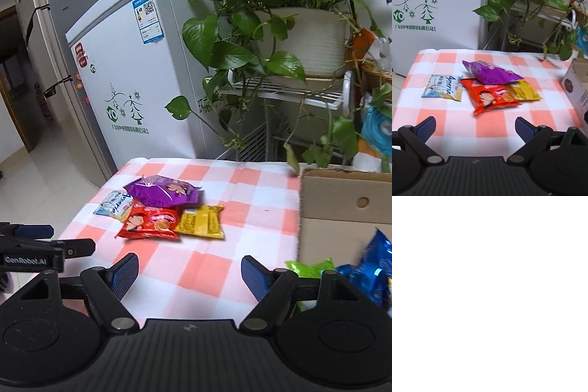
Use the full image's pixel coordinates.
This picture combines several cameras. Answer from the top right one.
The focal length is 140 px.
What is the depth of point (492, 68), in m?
0.258
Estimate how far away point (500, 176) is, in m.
0.047
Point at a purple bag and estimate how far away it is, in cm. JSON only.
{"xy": [490, 73], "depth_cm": 26.0}
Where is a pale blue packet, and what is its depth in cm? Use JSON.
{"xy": [443, 87], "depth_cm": 27.9}
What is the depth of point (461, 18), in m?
0.386
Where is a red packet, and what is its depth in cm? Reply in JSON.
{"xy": [490, 97], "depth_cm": 25.1}
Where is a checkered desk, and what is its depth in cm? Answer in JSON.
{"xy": [492, 128], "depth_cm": 23.8}
